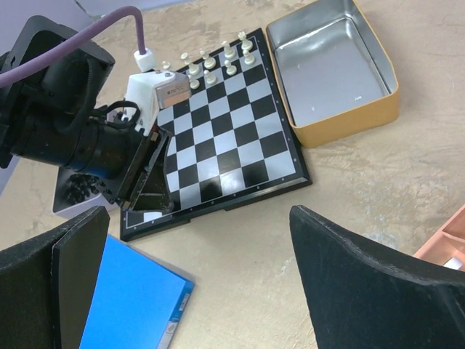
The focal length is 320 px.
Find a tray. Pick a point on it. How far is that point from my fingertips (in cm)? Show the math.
Where the fingertips would meet: at (197, 212), depth ≈ 15.0 cm
Tray: at (333, 65), depth ≈ 42.3 cm
Ahead = object depth − fingertip depth = 42.3 − 15.0 = 27.3 cm
Right of the fingertips ≈ 17.9 cm
Down from the fingertips ≈ -17.0 cm
Total distance = √(ahead² + right² + down²) = √(27.3² + 17.9² + (-17.0)²) = 36.8 cm
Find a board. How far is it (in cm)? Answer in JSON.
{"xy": [235, 160], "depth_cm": 42.2}
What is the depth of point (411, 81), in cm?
36.5
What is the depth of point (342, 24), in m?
0.44
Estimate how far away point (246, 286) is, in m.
0.36
